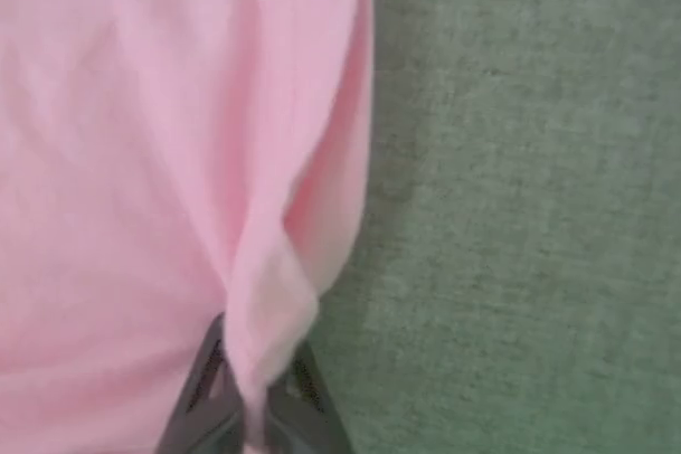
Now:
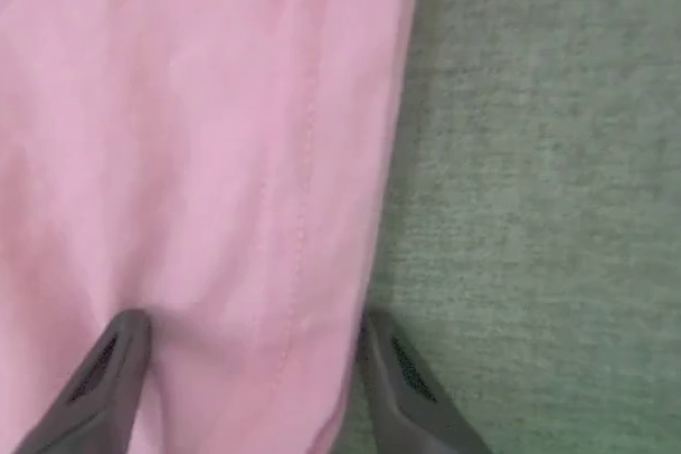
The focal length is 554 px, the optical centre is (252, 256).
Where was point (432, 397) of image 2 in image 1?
on the gripper
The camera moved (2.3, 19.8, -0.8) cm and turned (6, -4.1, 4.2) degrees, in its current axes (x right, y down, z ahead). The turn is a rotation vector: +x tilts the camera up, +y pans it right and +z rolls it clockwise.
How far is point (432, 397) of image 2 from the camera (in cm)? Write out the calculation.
Same point in image 1: it moves with the camera, so can't triangulate
Estimated depth ~ 8.1 cm
